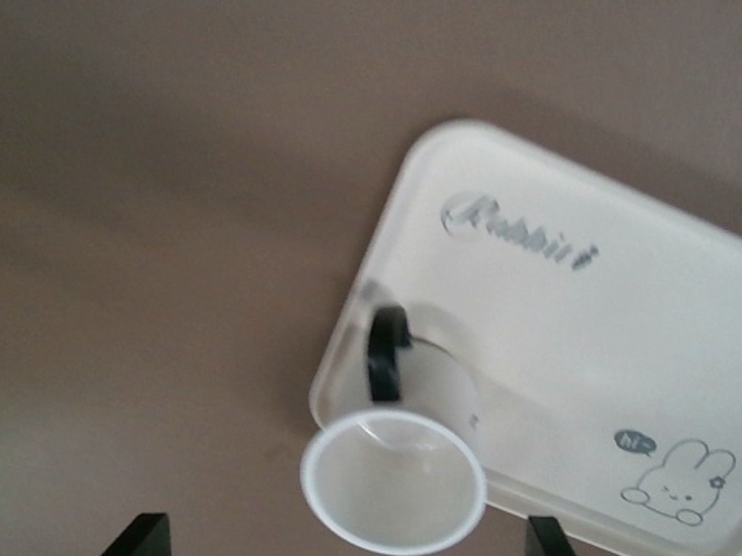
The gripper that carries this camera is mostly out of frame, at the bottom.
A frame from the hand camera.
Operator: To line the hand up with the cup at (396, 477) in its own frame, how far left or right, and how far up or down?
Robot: 17 mm right / 54 mm down
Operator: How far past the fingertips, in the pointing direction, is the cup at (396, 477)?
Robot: Approximately 208 mm
